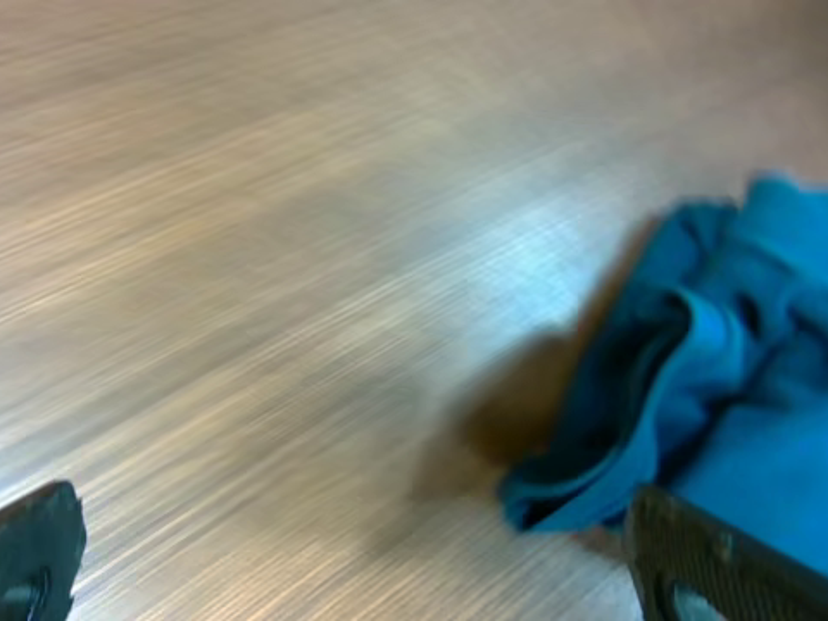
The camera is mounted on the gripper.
### whats the distance gripper tips -> the blue garment at <739, 399>
Give it in m. Return JSON.
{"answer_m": 0.191}

